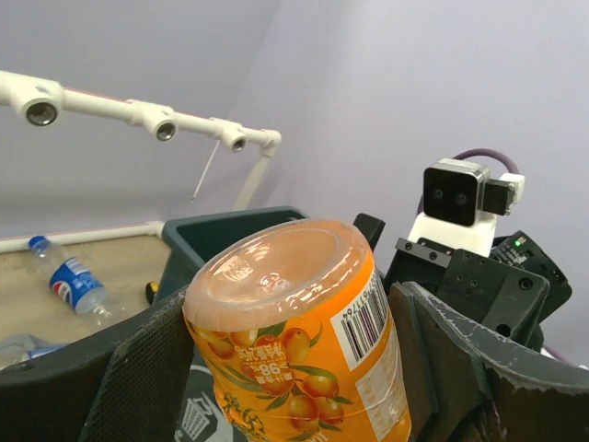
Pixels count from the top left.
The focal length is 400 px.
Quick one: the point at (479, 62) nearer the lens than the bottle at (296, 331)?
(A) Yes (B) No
B

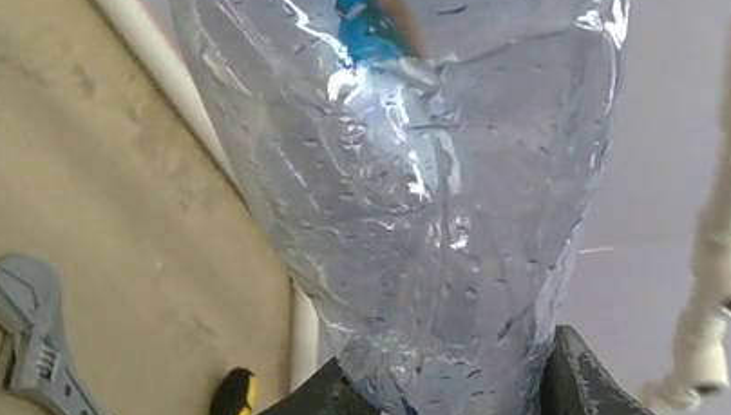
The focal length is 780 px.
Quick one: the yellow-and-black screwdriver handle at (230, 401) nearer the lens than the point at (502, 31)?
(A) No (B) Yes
A

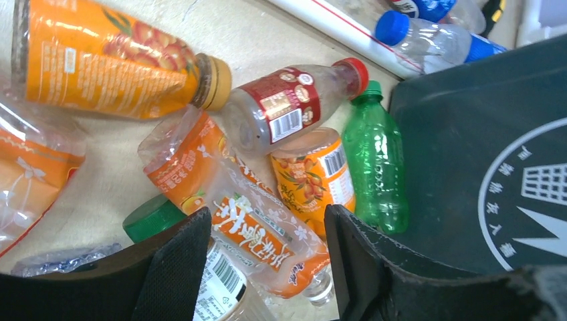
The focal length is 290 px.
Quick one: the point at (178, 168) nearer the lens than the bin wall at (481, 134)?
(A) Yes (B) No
A

